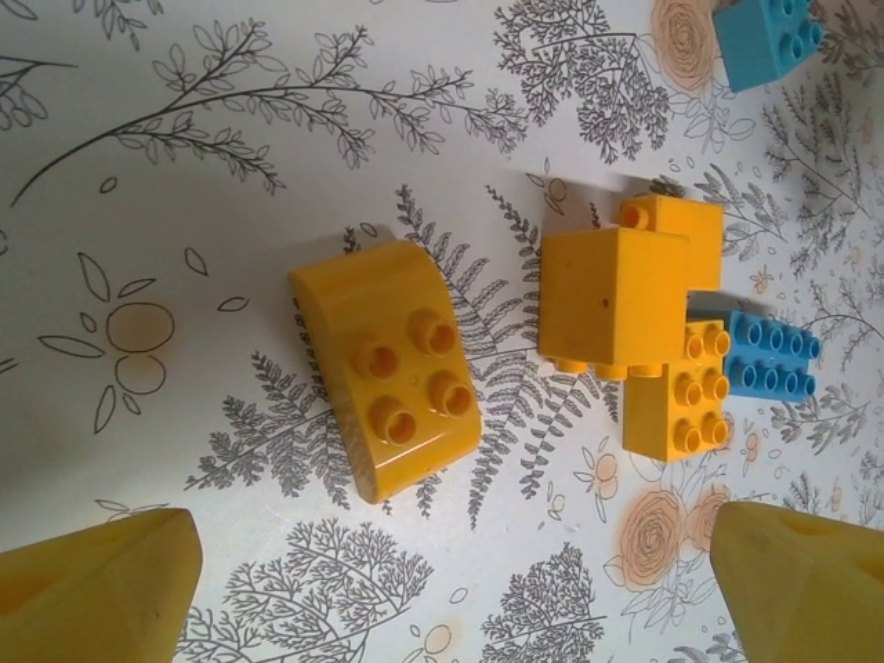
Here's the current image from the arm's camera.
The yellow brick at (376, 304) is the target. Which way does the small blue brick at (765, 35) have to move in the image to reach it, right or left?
left
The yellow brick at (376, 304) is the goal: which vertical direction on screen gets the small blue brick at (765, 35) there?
down
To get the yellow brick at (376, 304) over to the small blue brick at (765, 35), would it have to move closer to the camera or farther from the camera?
farther
